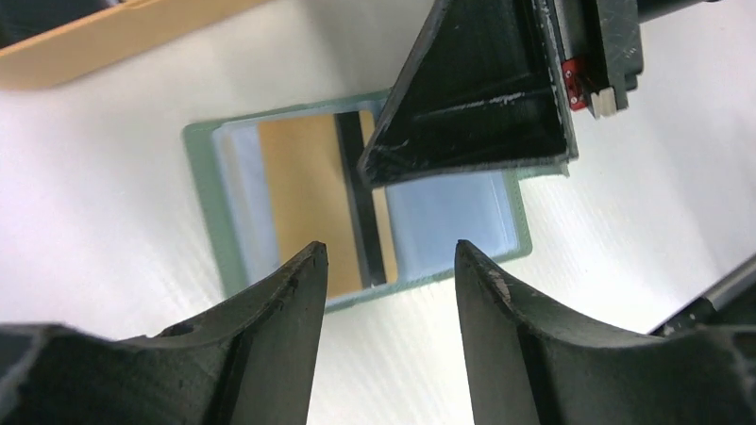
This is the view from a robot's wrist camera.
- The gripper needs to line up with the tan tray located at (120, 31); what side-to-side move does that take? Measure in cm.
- About 10.5 cm to the left.
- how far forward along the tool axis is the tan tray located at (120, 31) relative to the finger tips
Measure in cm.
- 7.2 cm ahead.
